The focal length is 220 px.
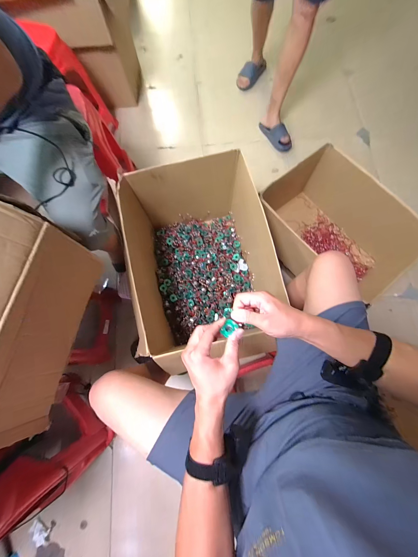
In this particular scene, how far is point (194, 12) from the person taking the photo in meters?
1.693

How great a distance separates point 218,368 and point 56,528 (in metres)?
1.268

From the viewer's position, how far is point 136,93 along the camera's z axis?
1451 mm

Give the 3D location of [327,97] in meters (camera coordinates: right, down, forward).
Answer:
(0.829, -1.271, 1.517)

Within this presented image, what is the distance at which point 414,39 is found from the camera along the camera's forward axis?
1389mm

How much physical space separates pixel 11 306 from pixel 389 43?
2472 millimetres

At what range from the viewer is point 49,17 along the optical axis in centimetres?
97.4

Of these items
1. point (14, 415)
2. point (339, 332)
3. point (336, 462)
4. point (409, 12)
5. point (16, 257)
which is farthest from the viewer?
point (409, 12)

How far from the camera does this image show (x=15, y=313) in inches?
16.17

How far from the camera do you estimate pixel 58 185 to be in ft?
2.014

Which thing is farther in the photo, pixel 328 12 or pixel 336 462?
pixel 328 12

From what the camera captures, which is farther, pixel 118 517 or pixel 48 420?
pixel 118 517

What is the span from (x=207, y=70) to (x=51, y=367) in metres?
2.075

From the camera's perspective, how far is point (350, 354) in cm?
34.7

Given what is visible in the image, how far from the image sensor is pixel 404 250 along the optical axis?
121.9cm

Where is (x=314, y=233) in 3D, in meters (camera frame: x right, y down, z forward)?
(0.574, -0.243, 1.180)

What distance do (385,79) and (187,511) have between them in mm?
2407

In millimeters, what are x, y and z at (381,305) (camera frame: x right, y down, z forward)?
(891, 142, 1120)

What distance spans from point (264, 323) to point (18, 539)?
1.409 metres

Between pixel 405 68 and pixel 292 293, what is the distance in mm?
1878

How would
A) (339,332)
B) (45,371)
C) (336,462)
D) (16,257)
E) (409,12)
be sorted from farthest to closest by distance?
1. (409,12)
2. (45,371)
3. (16,257)
4. (339,332)
5. (336,462)

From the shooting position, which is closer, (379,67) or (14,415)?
(14,415)

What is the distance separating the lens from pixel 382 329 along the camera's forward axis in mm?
1133
